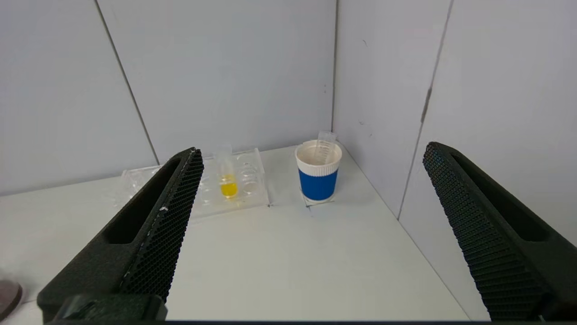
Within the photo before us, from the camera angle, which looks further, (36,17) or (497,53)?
(36,17)

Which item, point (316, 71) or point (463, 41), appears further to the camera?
point (316, 71)

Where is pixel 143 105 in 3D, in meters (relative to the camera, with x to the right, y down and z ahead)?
(-0.279, -0.116, 0.555)

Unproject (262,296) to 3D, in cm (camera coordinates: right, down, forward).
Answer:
(-3.7, 17.0, 38.3)

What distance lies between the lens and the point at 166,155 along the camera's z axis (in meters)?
0.624

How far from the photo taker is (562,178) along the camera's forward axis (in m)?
0.226

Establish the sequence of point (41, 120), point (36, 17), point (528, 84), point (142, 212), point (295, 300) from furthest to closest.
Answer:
point (41, 120) → point (36, 17) → point (295, 300) → point (528, 84) → point (142, 212)

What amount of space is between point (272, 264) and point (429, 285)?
0.213 meters

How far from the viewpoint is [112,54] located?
1.620ft

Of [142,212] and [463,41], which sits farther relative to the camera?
[463,41]

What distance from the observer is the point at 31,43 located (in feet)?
1.499

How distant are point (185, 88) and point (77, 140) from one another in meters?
0.231

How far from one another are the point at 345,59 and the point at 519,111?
1.185ft

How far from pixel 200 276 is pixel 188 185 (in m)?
0.344

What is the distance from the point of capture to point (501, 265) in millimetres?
79

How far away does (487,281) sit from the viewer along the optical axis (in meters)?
0.085

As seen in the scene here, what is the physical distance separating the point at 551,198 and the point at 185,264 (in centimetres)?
42.8

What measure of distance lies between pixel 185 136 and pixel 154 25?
0.699ft

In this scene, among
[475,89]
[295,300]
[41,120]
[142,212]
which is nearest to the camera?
[142,212]

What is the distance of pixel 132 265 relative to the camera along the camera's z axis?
2.82 inches

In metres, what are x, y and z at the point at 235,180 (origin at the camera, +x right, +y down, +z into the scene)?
(-0.091, 0.023, 0.481)

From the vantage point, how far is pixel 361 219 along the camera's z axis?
482 millimetres

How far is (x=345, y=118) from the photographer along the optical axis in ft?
2.013
